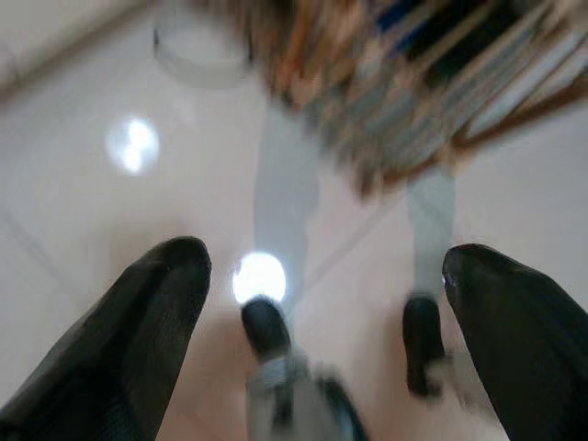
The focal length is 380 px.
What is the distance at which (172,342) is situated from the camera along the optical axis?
0.256ft

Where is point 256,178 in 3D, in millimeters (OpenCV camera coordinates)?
(-67, -76, 658)

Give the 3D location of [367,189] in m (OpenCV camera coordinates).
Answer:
(0.135, -0.060, 0.694)

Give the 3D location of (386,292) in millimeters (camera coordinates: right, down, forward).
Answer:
(167, 130, 686)

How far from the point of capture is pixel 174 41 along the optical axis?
0.64 m

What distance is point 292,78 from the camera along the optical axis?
2.026ft

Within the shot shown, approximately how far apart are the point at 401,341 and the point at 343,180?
12.17 inches

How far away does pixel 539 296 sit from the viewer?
0.07 m

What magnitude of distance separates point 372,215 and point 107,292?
2.121ft

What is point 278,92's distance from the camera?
66.6 cm

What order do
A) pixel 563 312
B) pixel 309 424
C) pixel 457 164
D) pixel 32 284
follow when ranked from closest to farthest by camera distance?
pixel 563 312 → pixel 309 424 → pixel 457 164 → pixel 32 284

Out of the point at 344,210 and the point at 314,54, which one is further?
the point at 344,210

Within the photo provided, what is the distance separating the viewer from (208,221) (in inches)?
25.13

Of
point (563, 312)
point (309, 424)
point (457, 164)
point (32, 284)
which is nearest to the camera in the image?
point (563, 312)

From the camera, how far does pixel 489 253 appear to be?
0.09 meters

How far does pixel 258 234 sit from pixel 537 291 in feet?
1.94

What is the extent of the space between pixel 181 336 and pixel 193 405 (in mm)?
591

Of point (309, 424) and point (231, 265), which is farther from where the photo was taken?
point (231, 265)

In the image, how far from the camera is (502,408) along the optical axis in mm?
77

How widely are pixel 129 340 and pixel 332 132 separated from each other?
25.79 inches

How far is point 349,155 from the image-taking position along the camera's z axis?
2.267 ft

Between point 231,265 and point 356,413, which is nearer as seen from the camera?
point 356,413

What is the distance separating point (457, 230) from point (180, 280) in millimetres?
737
